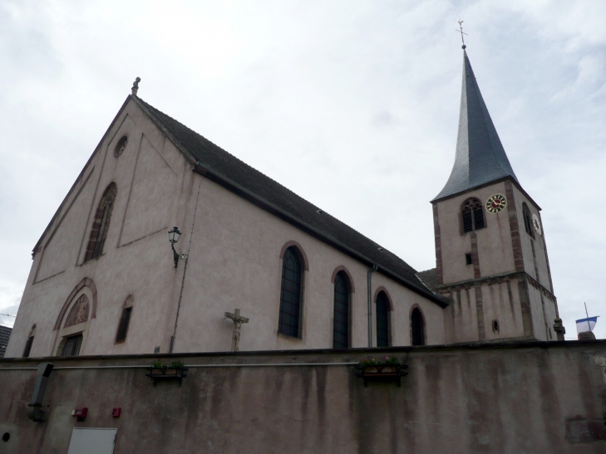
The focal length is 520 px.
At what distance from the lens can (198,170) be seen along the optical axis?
14018 mm

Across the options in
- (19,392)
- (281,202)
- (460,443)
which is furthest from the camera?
(281,202)

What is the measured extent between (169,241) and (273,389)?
6019 mm

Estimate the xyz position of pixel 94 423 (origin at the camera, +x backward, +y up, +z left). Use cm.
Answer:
(-944, -357, 378)

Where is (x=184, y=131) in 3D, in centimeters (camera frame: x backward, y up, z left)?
(-1866, 343, 426)

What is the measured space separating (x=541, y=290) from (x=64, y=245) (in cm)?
2168

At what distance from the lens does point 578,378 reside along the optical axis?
6.88 metres

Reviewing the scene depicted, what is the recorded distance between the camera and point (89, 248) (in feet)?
56.6

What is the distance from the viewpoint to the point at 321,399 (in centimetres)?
814

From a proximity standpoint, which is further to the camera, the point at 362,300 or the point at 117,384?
the point at 362,300

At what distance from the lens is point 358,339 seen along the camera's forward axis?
60.3 ft

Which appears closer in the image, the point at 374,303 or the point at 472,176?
the point at 374,303

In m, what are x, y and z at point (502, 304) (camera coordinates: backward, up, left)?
(-24.40, -3.63, -9.35)

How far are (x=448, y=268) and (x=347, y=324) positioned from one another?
35.8 feet

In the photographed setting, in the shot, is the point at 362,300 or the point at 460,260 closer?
the point at 362,300

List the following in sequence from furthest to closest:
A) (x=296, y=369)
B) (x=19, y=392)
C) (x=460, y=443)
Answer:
(x=19, y=392), (x=296, y=369), (x=460, y=443)

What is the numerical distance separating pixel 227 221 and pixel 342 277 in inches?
235

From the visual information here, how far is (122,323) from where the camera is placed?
13785mm

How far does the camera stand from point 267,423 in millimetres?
8235

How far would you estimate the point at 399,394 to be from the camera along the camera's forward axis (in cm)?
778

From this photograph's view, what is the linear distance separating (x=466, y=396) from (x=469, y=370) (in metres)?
0.36

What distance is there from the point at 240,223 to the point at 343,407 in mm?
7847

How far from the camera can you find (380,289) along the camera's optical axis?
20.6 m
